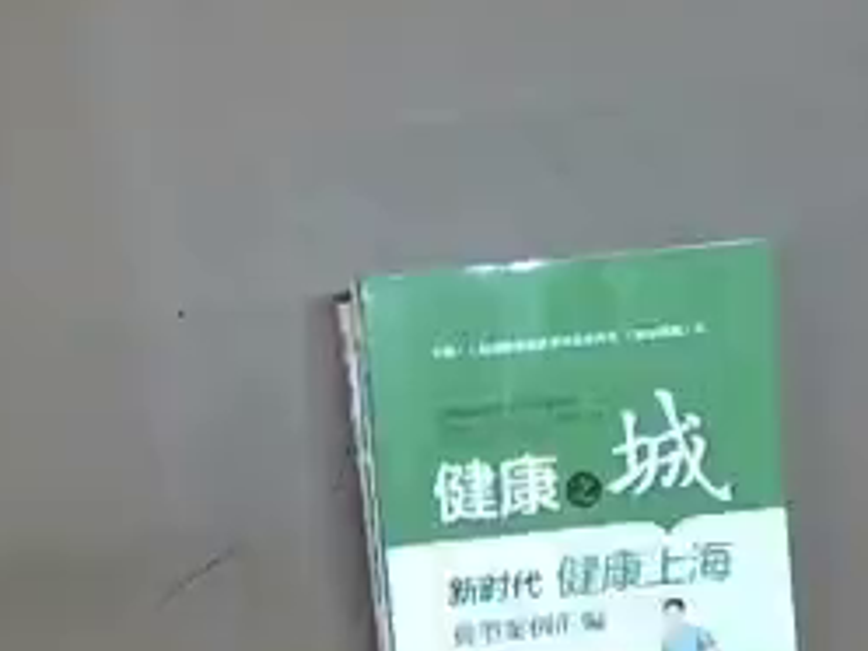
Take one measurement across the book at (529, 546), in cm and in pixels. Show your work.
Actual size ≈ 17.5 cm
Opposite edges: (374, 562), (785, 521)
Apparent size = √((785 − 374)² + (562 − 521)²) = 413 px
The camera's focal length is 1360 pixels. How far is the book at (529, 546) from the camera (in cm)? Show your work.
Depth = focal length × actual size ÷ apparent size = 1360 × 17.5 ÷ 413 = 57.6 cm
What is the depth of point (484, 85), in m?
0.597
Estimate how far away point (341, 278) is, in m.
0.598
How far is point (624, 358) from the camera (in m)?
0.563
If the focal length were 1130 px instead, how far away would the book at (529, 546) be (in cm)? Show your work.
Depth = focal length × actual size ÷ apparent size = 1130 × 17.5 ÷ 413 = 47.9 cm
